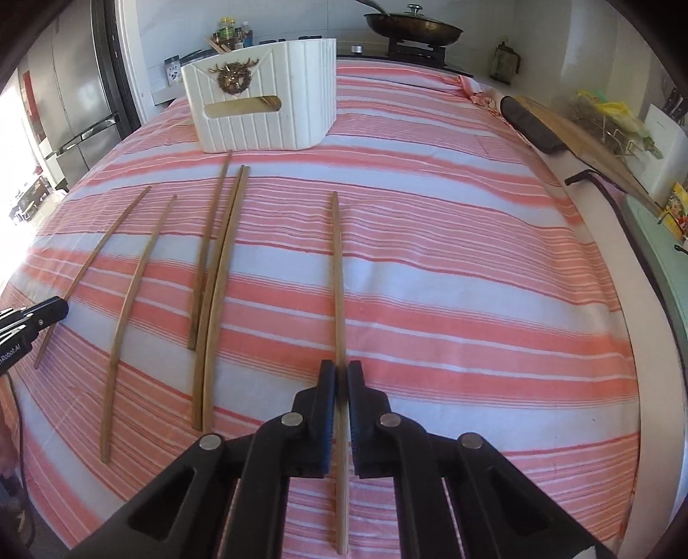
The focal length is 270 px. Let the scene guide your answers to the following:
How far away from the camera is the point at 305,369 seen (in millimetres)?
129

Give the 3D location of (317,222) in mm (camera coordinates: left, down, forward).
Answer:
(16, -54, 185)

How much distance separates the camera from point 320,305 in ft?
0.49

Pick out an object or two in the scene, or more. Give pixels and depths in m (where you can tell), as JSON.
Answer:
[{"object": "pink striped cloth", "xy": [473, 257], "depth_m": 0.168}, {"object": "black case", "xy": [533, 125], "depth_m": 0.265}, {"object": "lidded pan", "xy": [412, 26]}]

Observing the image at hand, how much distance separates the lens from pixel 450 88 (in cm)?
42.7

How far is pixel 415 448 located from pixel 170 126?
587 millimetres

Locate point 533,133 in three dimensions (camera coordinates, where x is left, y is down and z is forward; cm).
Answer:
(-30.3, -25.6, 26.8)

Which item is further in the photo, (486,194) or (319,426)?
(486,194)

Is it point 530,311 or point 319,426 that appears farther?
point 530,311

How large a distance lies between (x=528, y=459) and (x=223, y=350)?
17.9 cm

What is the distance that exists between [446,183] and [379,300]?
14.7cm

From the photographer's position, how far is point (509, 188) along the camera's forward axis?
0.22 m

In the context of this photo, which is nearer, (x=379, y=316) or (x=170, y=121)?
(x=379, y=316)

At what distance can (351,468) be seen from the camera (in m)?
0.10

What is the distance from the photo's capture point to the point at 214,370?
4.94 inches

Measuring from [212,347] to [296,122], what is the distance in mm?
225

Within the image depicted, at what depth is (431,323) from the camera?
0.14 m

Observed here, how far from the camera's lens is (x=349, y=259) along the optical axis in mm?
167
